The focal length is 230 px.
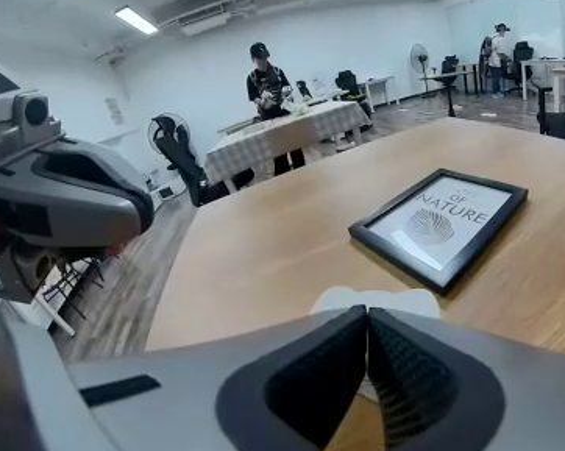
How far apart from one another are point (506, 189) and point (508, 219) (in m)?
0.064

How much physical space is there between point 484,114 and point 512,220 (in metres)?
4.104

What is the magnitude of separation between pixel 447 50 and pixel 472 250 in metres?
7.634

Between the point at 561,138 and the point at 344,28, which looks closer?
the point at 561,138

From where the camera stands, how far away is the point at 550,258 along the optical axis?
0.447ft

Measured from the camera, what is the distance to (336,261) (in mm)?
292

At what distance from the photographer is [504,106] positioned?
254.2cm

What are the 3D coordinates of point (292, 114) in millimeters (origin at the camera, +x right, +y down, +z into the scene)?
(50, -1013, 2073)

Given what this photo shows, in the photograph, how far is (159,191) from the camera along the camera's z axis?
470.3cm

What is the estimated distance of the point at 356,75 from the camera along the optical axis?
490.5cm

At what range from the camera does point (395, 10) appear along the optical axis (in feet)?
13.051

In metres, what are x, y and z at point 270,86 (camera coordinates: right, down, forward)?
(-0.197, -1.428, 2.295)

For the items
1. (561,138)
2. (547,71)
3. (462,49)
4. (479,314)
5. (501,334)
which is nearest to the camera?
(501,334)

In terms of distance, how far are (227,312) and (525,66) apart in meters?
5.926

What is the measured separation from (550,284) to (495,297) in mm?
58

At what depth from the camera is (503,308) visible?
140 millimetres

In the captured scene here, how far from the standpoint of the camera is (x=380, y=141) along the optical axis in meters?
0.614

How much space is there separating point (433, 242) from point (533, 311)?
0.416 ft

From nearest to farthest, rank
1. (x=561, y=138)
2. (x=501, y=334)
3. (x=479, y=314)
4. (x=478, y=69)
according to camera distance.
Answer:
(x=501, y=334) < (x=479, y=314) < (x=561, y=138) < (x=478, y=69)

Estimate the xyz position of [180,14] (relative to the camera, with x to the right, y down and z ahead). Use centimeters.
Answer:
(-222.2, -367.4, 351.4)

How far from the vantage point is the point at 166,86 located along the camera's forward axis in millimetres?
4851

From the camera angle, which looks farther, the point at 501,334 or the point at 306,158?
the point at 306,158

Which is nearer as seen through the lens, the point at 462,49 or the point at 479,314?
the point at 479,314
